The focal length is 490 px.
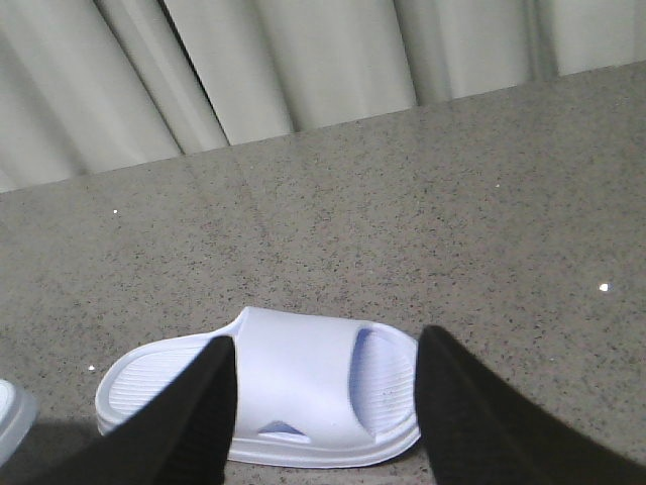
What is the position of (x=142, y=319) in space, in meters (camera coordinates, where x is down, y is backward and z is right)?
(0.081, -0.457, -0.169)

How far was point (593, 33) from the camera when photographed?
56.3 cm

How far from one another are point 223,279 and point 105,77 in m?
0.374

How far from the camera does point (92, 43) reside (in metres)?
0.639

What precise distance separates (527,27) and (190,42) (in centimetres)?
40.6

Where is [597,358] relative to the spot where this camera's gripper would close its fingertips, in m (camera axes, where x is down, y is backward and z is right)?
(0.045, -0.187, 0.164)

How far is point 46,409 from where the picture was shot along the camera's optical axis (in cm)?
40.1

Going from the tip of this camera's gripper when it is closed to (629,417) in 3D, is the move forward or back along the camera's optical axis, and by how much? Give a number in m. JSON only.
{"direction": "forward", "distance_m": 0.155}

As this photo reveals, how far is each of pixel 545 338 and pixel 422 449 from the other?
0.109 metres

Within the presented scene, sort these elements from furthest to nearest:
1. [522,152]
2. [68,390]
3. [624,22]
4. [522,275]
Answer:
[624,22] > [522,152] > [68,390] > [522,275]

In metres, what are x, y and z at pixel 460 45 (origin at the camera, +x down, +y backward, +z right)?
(-0.222, -0.595, 0.160)

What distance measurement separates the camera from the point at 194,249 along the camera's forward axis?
0.528 metres

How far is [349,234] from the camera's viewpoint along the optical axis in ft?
1.544

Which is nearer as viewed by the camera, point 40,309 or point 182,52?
point 40,309

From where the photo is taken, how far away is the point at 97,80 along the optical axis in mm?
671

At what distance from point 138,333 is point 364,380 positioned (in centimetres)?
23.3

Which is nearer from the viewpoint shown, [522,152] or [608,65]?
[522,152]

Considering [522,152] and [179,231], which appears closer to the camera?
[522,152]

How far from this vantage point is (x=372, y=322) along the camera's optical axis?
1.126 ft

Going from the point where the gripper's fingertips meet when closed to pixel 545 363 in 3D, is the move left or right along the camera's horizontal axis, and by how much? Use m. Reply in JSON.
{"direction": "right", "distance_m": 0.136}

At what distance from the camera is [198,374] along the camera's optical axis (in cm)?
9.3

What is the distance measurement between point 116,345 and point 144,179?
1.070 feet

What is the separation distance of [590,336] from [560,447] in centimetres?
28.7

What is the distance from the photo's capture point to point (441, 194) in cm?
48.0

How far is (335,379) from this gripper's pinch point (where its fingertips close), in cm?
18.5

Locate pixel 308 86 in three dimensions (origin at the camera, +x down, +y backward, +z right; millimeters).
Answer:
(-195, -665, -25)

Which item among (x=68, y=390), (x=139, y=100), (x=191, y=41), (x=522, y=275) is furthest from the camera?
(x=139, y=100)
